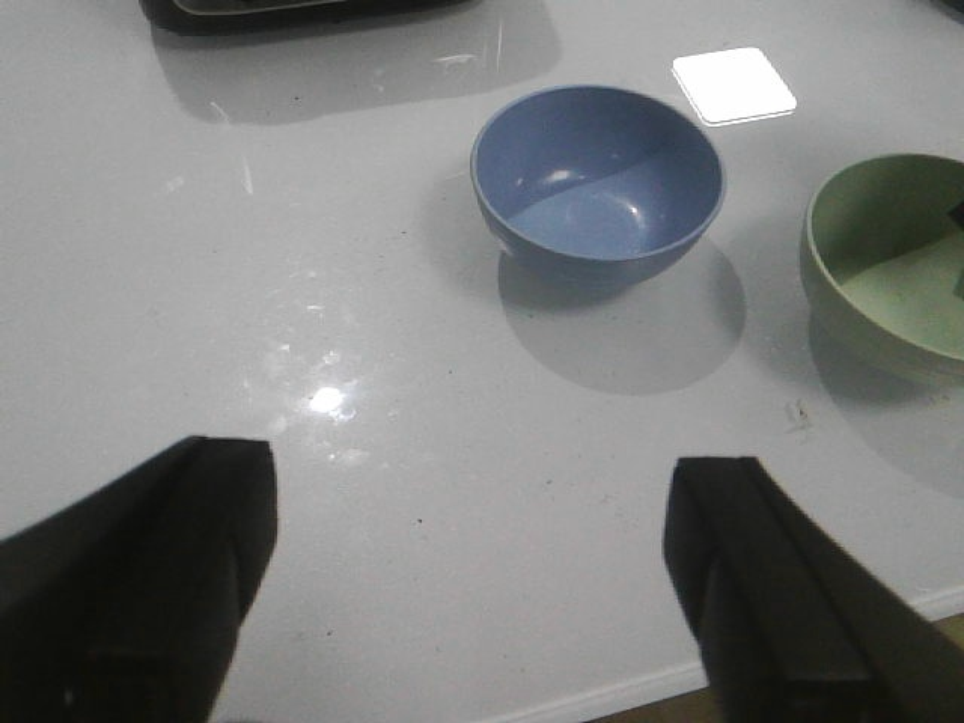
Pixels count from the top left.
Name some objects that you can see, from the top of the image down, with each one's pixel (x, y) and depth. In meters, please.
1. blue bowl: [583, 186]; 0.449 m
2. green bowl: [883, 247]; 0.417 m

